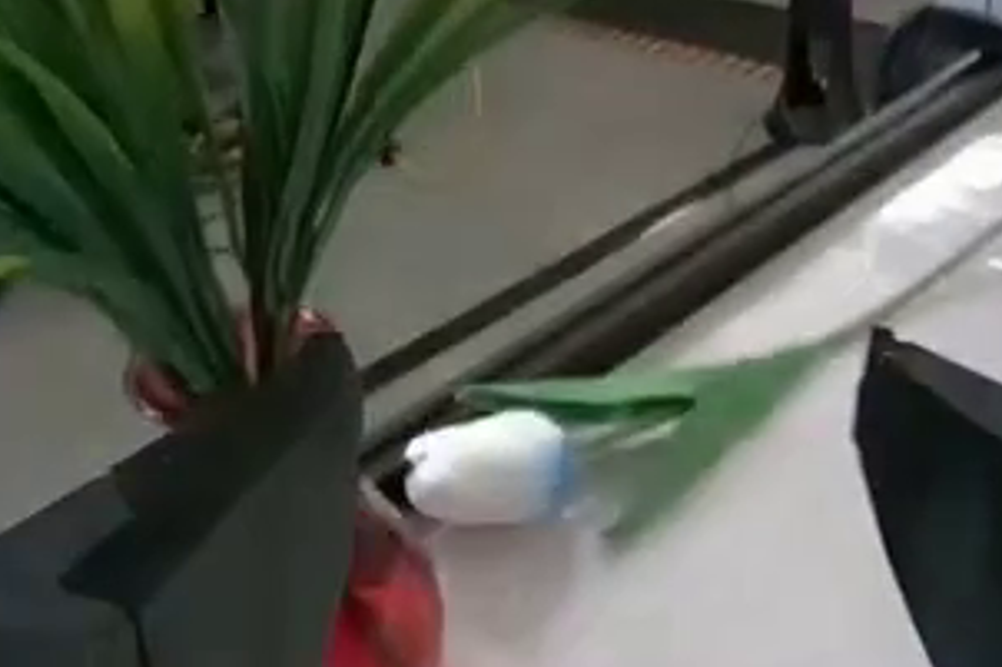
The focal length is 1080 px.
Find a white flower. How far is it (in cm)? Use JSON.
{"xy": [492, 469], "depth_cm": 29.9}
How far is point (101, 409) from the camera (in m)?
1.858
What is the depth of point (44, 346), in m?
2.052
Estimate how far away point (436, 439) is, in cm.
30.9
